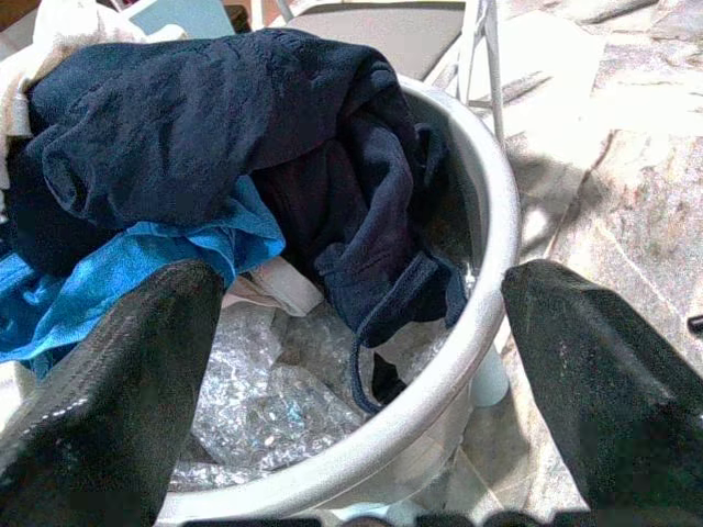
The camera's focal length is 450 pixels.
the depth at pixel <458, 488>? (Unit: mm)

659 millimetres or so.

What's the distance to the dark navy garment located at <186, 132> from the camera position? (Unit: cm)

The depth is 16.4 centimetres.

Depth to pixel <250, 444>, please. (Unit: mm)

I'd estimate 198 millimetres.

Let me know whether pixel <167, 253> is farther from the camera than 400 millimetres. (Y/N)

N

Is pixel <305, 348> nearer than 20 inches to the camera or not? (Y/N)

Y

